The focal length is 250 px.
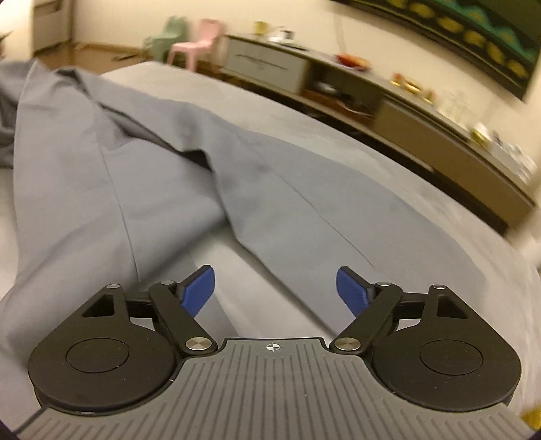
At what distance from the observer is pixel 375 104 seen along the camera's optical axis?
1424 mm

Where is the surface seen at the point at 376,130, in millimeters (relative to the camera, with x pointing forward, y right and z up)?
(1283, 575, 511)

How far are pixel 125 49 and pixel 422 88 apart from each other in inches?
122.49

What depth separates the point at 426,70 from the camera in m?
1.160

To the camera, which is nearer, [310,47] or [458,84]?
[458,84]

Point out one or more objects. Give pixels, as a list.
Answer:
- bed (422, 210)

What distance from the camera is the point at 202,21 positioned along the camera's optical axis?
5.212 ft

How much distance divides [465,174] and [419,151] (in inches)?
12.40

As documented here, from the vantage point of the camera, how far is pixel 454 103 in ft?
3.812

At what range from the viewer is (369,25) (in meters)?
1.162

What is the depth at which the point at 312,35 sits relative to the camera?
4.503 ft

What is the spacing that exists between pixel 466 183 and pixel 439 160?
225 mm

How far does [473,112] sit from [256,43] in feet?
4.778

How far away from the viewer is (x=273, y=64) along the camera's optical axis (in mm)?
1332

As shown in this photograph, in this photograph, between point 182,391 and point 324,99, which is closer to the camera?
point 182,391

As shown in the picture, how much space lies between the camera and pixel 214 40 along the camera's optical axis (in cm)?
166.5

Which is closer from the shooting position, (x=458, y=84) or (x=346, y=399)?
(x=346, y=399)

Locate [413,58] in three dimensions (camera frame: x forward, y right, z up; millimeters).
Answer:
(1161, 866, 1019)
